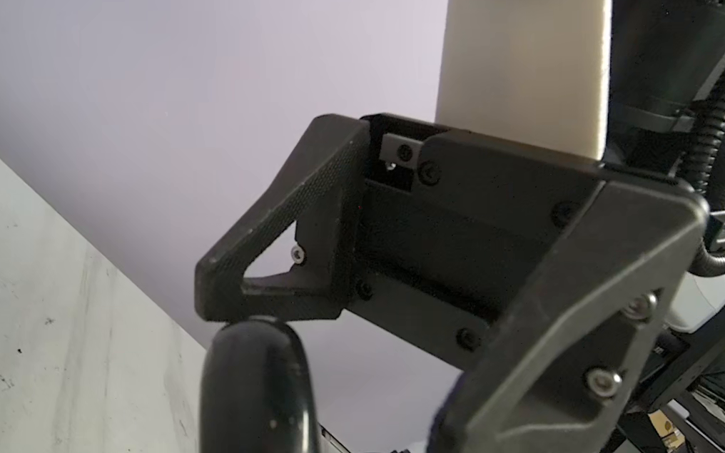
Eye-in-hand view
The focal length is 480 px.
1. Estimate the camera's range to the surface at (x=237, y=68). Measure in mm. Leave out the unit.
659
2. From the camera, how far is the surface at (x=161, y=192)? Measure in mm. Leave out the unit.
670
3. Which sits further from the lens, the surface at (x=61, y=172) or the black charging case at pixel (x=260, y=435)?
surface at (x=61, y=172)
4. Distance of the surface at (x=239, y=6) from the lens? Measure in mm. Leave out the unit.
646
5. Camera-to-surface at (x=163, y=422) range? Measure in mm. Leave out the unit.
451
